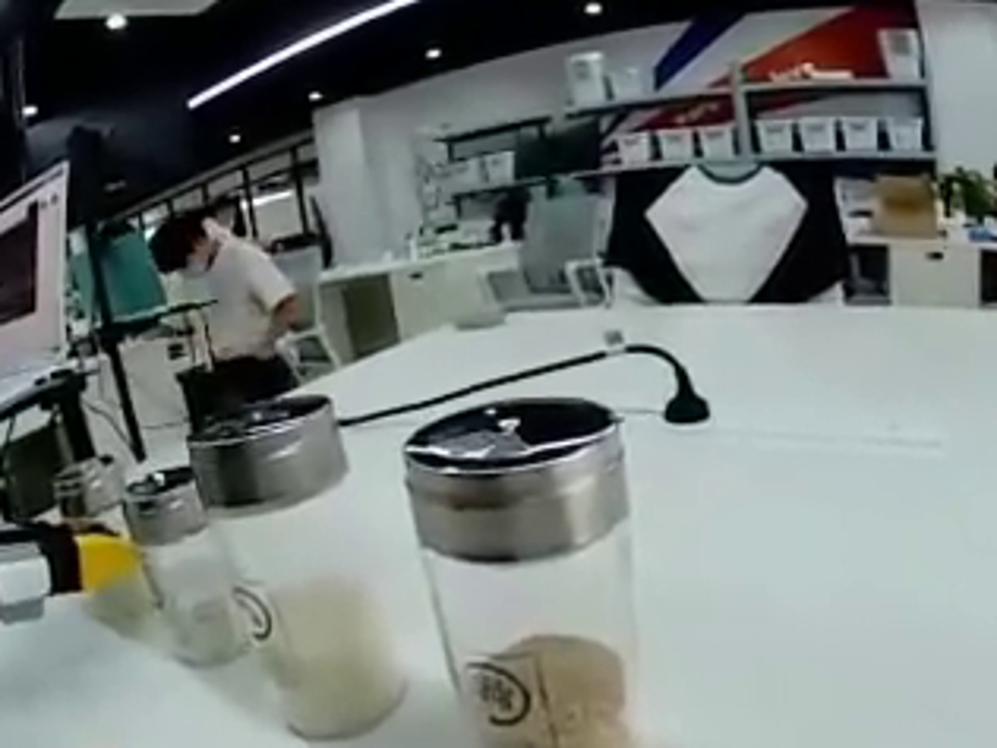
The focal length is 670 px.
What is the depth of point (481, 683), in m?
0.17
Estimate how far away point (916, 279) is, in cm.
219.1
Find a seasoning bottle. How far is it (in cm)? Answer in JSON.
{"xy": [515, 481], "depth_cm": 14.5}
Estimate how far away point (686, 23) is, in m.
4.26
